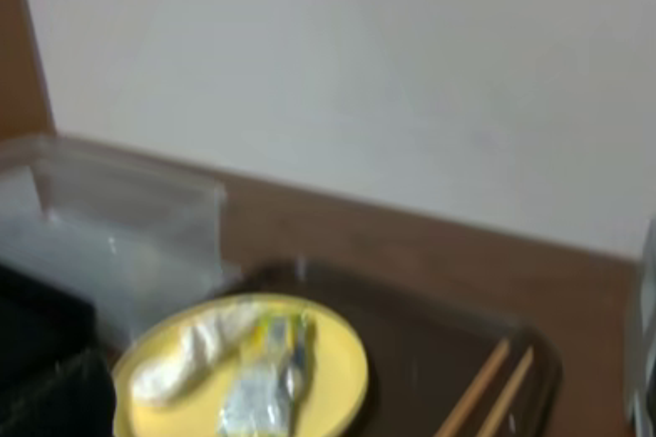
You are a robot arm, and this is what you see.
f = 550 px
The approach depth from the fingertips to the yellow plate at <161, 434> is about 19 cm.
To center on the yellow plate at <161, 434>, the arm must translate left.
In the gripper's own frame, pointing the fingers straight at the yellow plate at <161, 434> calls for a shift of 14 cm to the left and 23 cm down.
